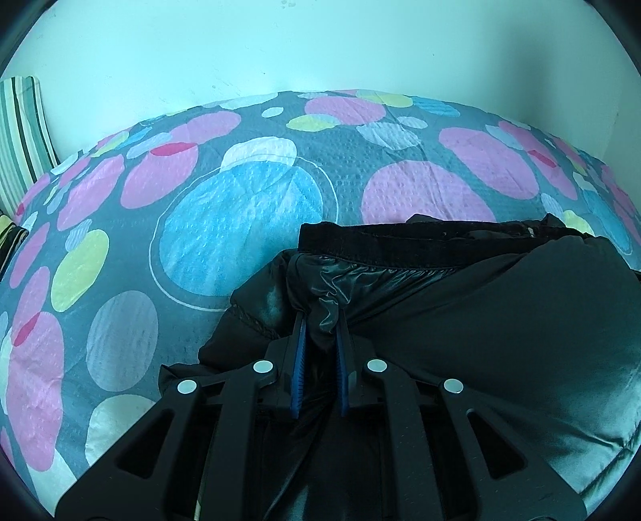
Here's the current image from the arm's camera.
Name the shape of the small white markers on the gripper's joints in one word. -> Round
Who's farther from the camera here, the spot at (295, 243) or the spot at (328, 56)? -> The spot at (328, 56), by depth.
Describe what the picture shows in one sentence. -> A black gripper is holding a shiny black garment in front of blue bedding patterned with colourful ovals, with a pale wall behind.
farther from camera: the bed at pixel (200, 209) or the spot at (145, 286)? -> The bed at pixel (200, 209), by depth.
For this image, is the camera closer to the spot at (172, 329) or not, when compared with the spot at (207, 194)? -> Yes
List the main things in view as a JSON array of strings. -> ["black garment", "patterned bedding", "striped fabric", "wall", "black gripper"]
